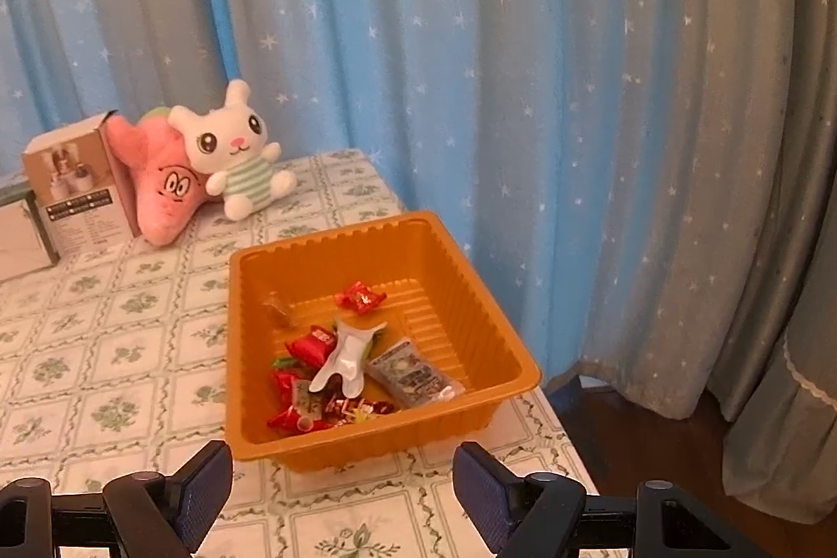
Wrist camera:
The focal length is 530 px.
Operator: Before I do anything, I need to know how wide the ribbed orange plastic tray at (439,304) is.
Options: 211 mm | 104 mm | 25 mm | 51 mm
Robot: 211 mm
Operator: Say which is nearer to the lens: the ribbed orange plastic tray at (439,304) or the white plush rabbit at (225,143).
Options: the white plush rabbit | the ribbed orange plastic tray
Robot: the ribbed orange plastic tray
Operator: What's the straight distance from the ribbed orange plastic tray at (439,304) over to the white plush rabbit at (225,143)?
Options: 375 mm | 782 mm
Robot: 375 mm
